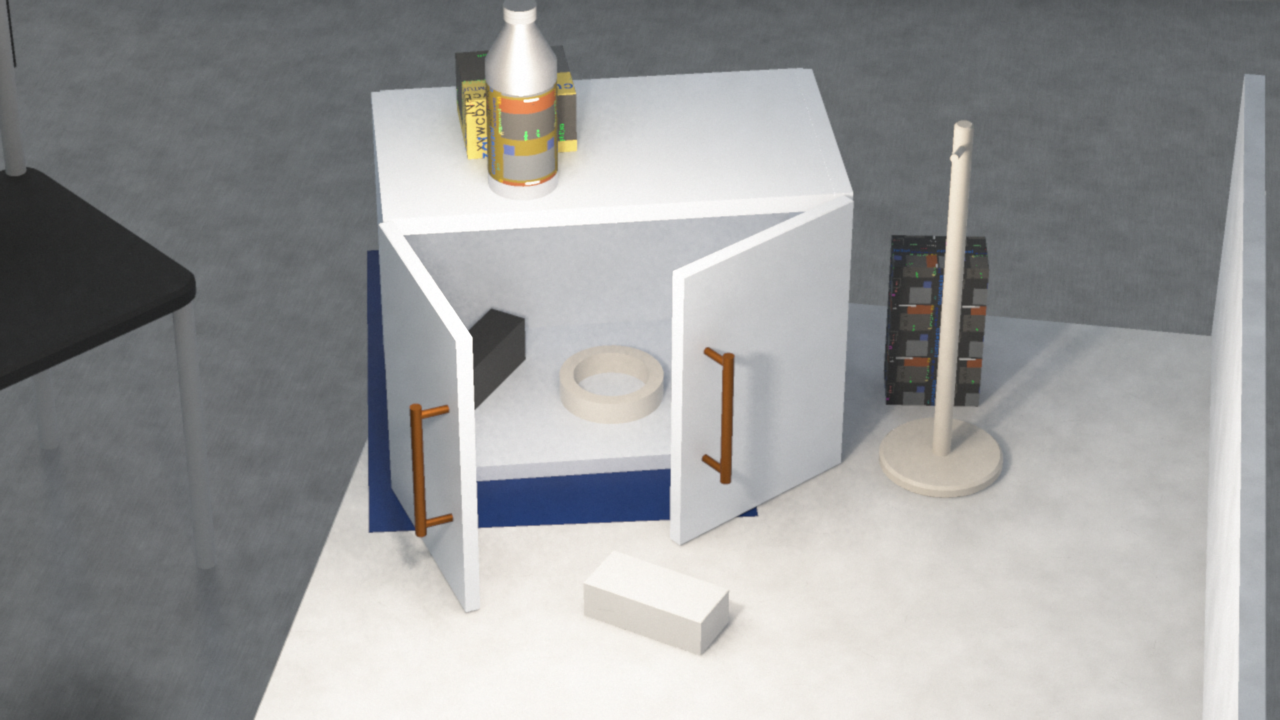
Do you know how wide the box at column 656, row 602 is (meters)? Tell me briefly. Answer: The box at column 656, row 602: about 0.06 metres.
longest dimension the box at column 656, row 602
(in meters) Tell me briefly. Answer: Probably 0.13 metres.
